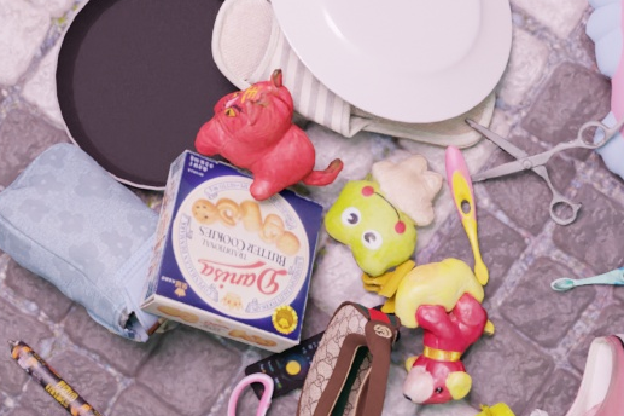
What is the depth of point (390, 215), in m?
1.022
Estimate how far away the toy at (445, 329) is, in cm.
103.8
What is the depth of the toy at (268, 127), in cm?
97.7
